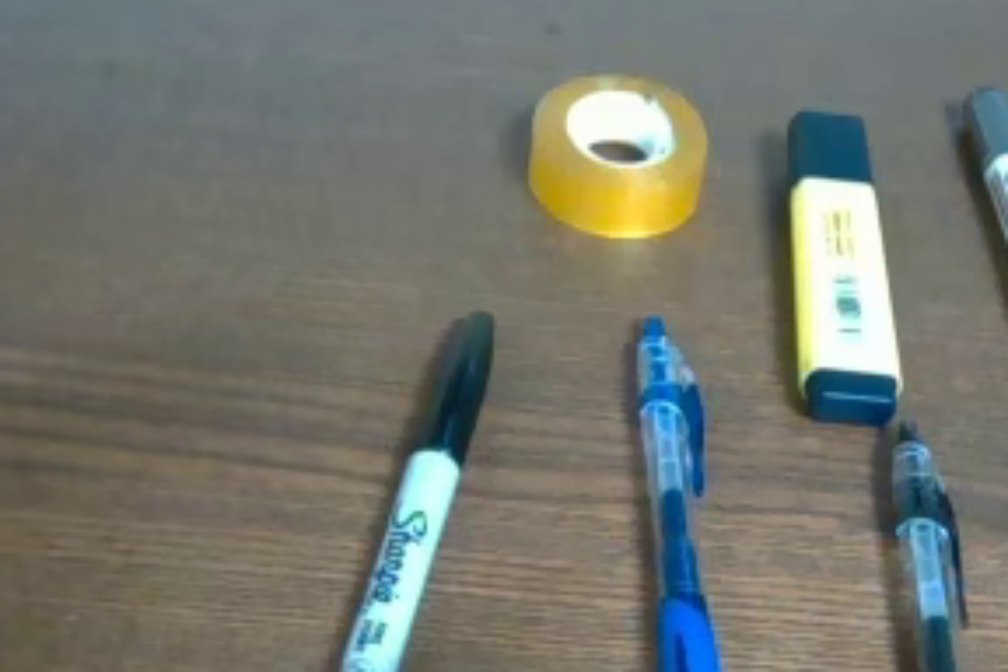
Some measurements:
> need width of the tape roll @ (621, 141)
About 5.1 cm.
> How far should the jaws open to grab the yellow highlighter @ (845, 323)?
About 2.5 cm.
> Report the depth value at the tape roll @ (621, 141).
About 35.3 cm.
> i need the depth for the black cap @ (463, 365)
About 28.3 cm.
